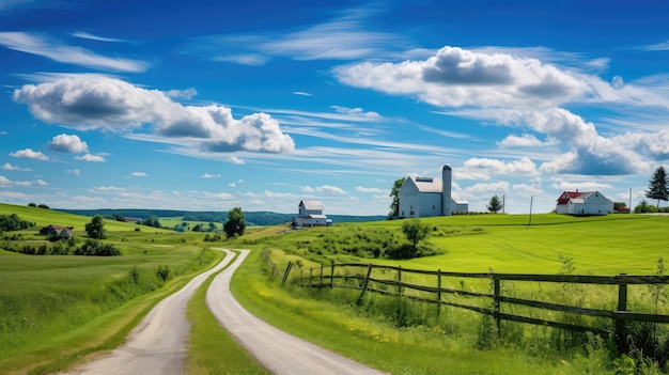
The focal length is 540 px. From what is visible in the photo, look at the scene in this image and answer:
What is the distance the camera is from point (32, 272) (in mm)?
42812

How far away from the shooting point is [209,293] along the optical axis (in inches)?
1503

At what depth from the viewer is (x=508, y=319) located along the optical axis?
15430mm

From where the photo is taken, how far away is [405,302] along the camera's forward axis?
21734mm

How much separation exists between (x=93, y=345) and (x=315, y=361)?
9041 millimetres

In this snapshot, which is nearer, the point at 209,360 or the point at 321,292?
the point at 209,360

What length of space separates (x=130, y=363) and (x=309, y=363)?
504 cm

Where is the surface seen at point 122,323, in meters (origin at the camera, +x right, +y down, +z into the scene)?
(-9.85, 6.30, 25.00)

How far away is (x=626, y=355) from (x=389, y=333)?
793 cm

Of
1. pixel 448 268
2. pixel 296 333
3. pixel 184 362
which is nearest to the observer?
pixel 184 362

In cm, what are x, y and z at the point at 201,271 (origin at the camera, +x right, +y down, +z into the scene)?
(-1582, 1004, 6406)

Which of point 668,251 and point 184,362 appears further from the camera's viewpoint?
point 668,251

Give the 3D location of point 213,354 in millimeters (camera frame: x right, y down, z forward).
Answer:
(-3496, 4804, 15523)

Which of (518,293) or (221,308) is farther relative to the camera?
(221,308)

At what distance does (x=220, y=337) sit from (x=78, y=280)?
25401mm

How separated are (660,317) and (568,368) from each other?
2.26 metres

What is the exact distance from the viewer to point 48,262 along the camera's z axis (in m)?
57.8

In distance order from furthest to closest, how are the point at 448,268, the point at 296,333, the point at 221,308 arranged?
1. the point at 448,268
2. the point at 221,308
3. the point at 296,333

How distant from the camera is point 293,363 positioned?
45.9 feet

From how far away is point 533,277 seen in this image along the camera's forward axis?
14.5 meters

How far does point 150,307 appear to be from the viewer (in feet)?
103

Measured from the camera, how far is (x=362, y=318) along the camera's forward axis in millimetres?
22266

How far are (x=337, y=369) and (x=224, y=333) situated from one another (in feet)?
23.6
